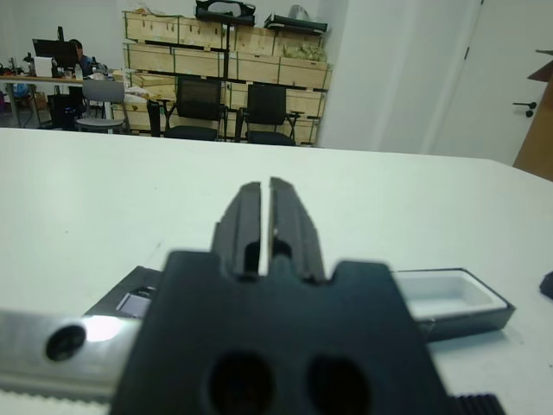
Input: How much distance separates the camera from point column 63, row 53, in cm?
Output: Roughly 254.3 cm from the viewpoint.
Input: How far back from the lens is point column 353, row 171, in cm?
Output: It's 50.8 cm away.
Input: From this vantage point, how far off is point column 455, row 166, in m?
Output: Roughly 0.613 m.
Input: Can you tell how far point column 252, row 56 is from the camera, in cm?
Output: Around 285.1 cm.
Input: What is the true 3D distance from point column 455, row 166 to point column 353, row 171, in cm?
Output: It comes to 30.5 cm.
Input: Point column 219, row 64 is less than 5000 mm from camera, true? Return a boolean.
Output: true
